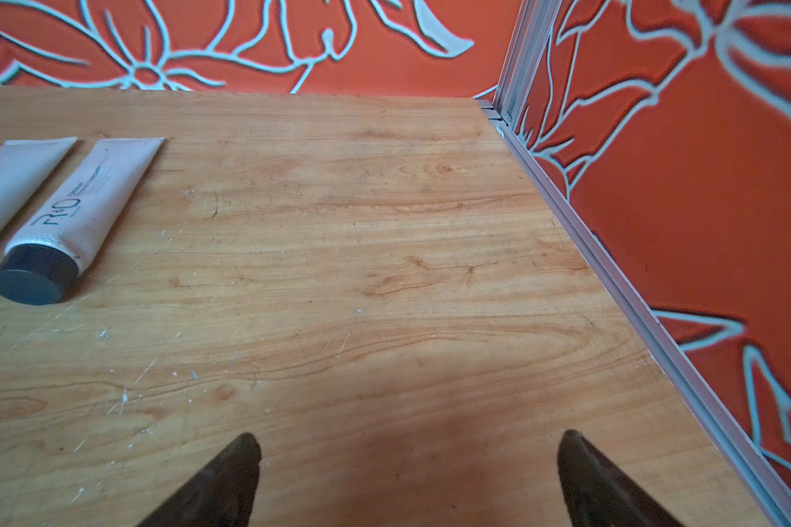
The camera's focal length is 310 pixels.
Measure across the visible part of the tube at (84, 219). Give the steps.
Real span: about 4.5 cm
Opposite edges: (54, 193), (105, 236)
Apparent span = sqrt((105 - 54)^2 + (236 - 193)^2) = 67 px
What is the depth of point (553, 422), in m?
0.174
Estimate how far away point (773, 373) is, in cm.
21.3
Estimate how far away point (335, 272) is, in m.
0.222
